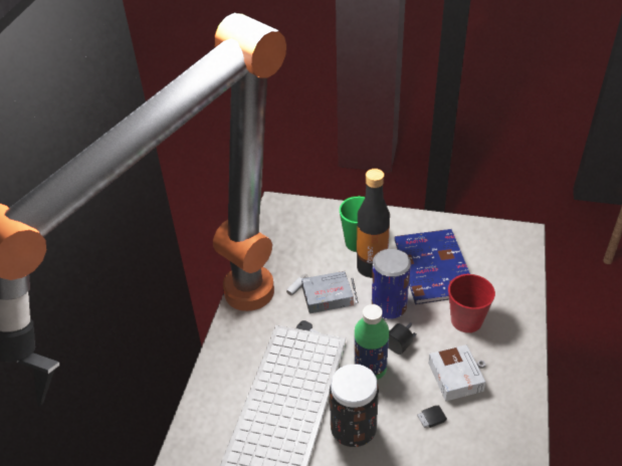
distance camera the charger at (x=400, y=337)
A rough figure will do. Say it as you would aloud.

one hundred twenty-four centimetres

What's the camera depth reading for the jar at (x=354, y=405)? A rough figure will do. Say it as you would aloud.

one hundred six centimetres

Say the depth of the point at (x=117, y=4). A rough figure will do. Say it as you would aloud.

one hundred thirty-four centimetres

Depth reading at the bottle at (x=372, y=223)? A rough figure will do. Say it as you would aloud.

one hundred thirty centimetres

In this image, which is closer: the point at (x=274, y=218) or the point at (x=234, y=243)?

the point at (x=234, y=243)

